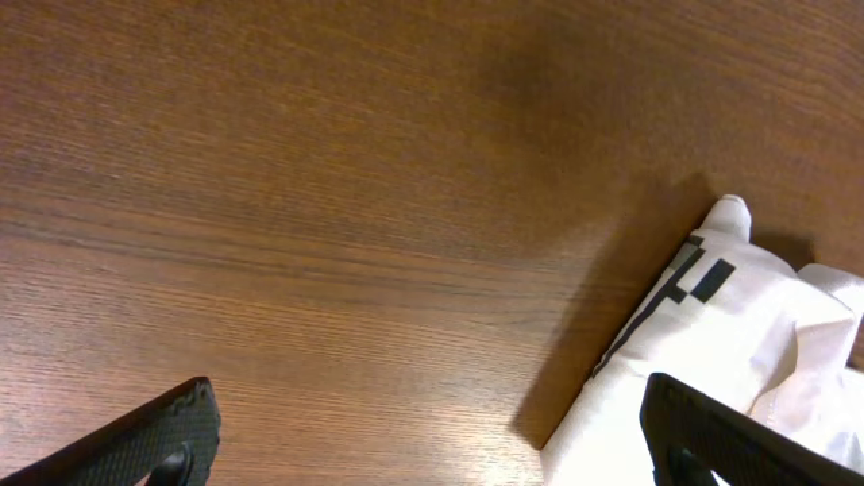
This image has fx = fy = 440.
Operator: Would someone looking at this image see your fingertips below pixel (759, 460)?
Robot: no
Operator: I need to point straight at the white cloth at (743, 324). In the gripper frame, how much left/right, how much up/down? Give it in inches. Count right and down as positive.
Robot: 7.3, 3.4
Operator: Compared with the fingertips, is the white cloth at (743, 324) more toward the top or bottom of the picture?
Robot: top
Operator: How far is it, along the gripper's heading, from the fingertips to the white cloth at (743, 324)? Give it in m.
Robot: 0.142
